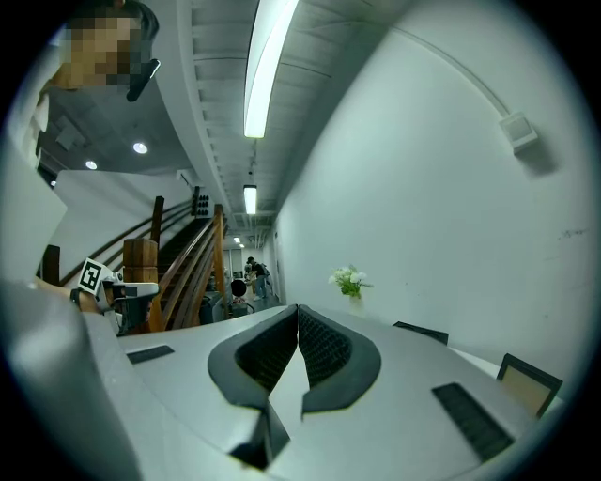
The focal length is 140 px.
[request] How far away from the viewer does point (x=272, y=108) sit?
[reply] 112 centimeters.
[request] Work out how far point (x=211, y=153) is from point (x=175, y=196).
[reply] 252 centimeters.
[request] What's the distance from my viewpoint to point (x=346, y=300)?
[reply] 91 centimeters.
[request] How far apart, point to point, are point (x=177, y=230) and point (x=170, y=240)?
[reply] 41 centimeters.
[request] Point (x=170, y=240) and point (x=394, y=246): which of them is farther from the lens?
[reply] Point (x=170, y=240).
